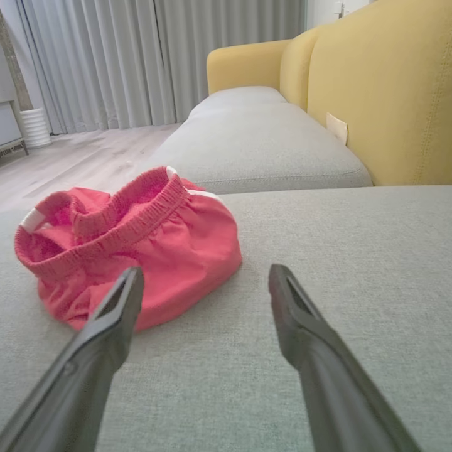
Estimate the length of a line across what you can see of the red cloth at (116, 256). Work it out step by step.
True size ≈ 15.8 cm
Endpoints: (36, 276), (236, 227)
Size in the image = √((236 - 36)² + (276 - 227)²) = 206 px
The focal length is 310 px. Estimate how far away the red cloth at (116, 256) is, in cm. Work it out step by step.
Depth = focal length · true size / size in the image = 310 · 15.8 / 206 = 23.8 cm
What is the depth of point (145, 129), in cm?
359.5
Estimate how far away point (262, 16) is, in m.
3.12
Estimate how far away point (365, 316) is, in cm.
22.1
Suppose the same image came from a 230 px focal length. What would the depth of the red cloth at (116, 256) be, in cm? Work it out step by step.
Depth = focal length · true size / size in the image = 230 · 15.8 / 206 = 17.6 cm
